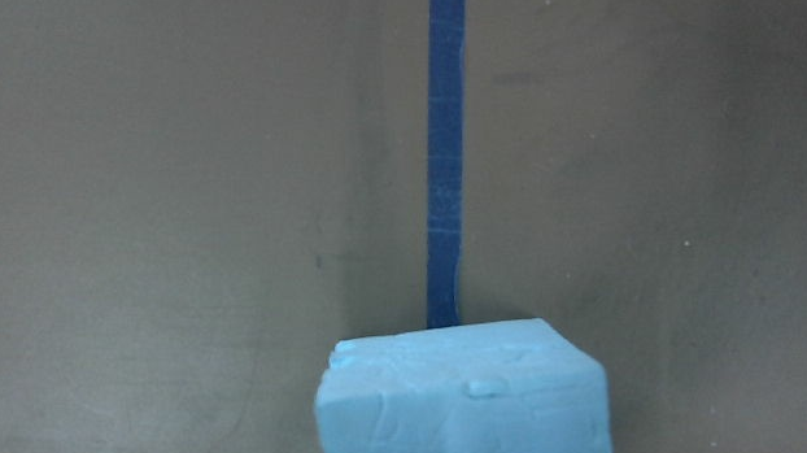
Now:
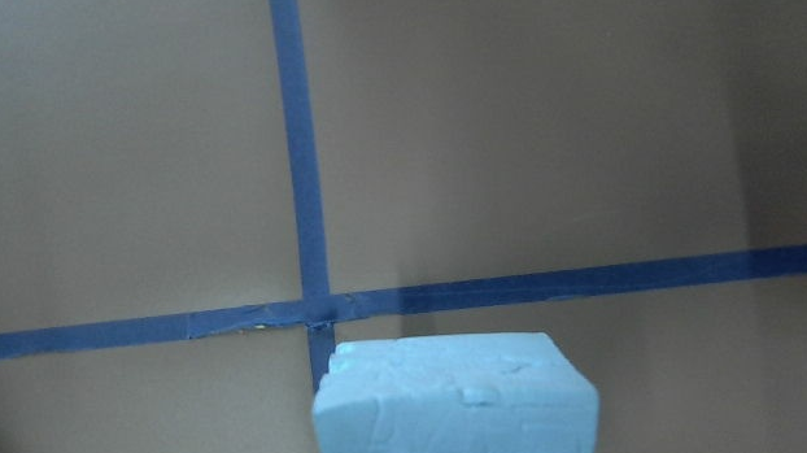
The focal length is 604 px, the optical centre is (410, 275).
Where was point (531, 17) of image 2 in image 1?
out of view
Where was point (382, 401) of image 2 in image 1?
moved
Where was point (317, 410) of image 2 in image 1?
moved
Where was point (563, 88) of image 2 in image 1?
out of view
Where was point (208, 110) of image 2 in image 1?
out of view
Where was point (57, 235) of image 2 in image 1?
out of view
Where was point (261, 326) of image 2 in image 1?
out of view
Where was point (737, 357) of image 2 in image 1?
out of view
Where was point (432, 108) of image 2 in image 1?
out of view
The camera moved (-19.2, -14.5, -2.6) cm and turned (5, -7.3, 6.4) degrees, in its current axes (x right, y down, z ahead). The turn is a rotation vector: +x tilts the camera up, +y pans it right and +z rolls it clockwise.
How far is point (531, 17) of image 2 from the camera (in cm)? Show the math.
Match in image 1: out of view, so can't triangulate
Depth ≈ 20.8 cm
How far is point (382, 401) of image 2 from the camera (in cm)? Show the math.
Match in image 1: it moved, so can't triangulate
Depth ≈ 12.7 cm
